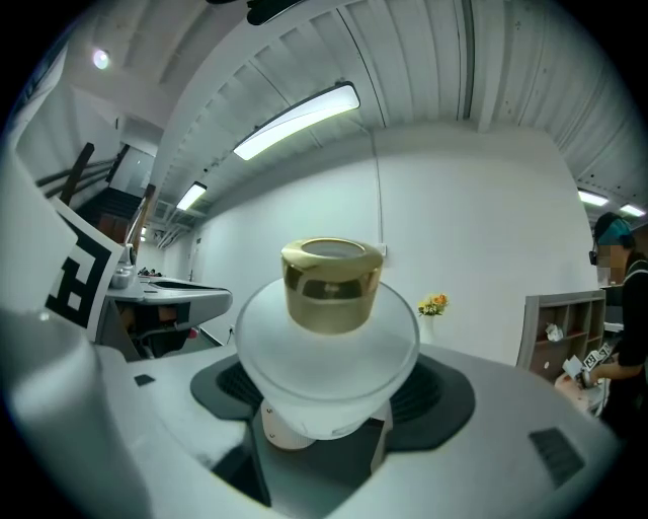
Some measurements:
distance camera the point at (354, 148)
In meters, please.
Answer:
Roughly 1.235m
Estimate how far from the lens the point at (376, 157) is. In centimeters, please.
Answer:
Roughly 112.9cm
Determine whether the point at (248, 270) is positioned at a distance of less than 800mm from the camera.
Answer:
No
